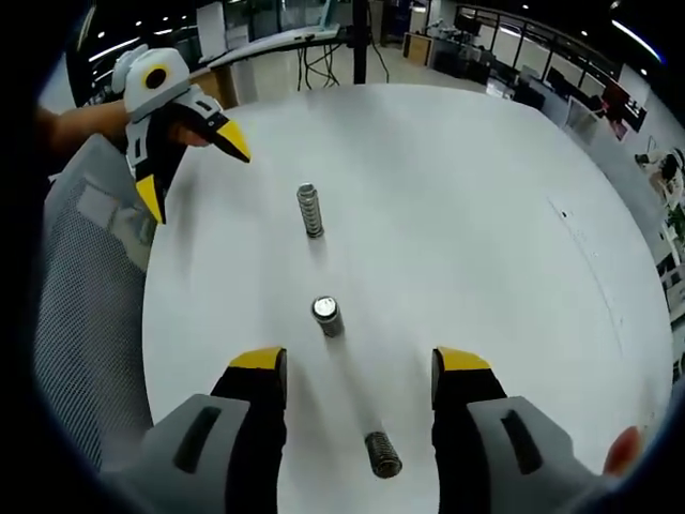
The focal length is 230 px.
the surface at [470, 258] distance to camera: 19.9cm
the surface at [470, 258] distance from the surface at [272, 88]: 322.4cm
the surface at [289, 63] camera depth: 292.9cm
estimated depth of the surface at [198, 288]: 18.0cm
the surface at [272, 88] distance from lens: 227.7cm
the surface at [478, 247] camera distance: 20.5cm
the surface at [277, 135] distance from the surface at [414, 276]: 29.8cm
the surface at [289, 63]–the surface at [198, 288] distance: 453.9cm
